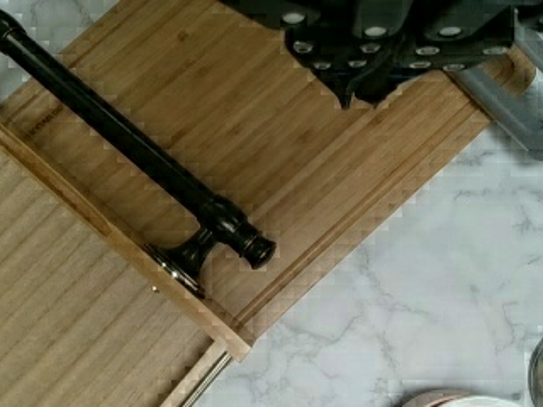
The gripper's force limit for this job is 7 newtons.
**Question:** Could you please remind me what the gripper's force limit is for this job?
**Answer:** The gripper's force limit for this job is 7 newtons.

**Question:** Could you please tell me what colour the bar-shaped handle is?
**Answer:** The bar-shaped handle is black.

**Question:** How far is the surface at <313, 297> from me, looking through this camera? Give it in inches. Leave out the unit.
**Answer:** 17.1

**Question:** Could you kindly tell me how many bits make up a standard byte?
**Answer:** Eight bits

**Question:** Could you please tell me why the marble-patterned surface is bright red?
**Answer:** The marble-patterned surface isn't red; it is whitish with grey veins.

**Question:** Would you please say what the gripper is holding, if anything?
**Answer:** Nothing that can be seen.

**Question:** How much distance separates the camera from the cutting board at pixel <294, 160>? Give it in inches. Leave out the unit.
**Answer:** 17.0

